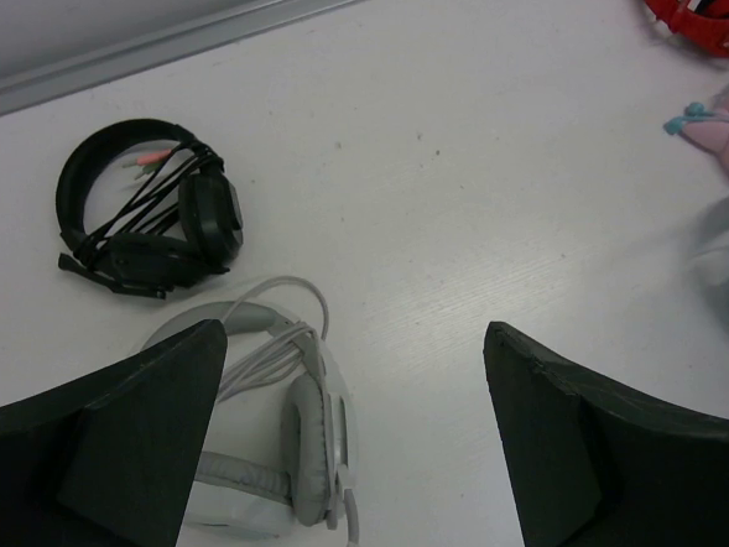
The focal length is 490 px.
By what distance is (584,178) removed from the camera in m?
0.525

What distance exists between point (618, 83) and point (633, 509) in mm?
607

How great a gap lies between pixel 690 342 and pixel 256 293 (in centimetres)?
44.4

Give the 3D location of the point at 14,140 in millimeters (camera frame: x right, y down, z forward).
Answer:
(-365, -139, 504)

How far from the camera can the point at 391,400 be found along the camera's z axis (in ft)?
1.518

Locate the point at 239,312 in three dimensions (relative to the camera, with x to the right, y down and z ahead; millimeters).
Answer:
(-114, 36, 442)

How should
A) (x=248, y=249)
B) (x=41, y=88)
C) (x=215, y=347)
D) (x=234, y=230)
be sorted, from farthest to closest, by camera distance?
(x=41, y=88)
(x=248, y=249)
(x=234, y=230)
(x=215, y=347)

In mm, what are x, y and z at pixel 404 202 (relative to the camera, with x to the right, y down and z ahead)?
(42, -75, 509)

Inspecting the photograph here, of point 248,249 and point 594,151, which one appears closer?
point 248,249

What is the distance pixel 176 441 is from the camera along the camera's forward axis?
0.120 meters

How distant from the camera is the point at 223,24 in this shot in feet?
1.851

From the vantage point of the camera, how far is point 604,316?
1.612ft

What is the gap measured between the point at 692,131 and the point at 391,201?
1.147ft

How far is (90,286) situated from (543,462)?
0.483 meters

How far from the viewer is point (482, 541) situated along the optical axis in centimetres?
43.8

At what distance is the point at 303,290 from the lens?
0.482 meters

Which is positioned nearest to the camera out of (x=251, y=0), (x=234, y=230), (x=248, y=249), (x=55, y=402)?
(x=55, y=402)

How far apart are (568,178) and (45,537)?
54.6 centimetres

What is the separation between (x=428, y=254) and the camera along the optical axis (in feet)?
1.631

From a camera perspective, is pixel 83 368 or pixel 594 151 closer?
pixel 83 368

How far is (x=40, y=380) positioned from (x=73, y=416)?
0.458 meters

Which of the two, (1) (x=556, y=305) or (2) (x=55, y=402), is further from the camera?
(1) (x=556, y=305)

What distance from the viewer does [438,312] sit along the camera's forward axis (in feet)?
1.588
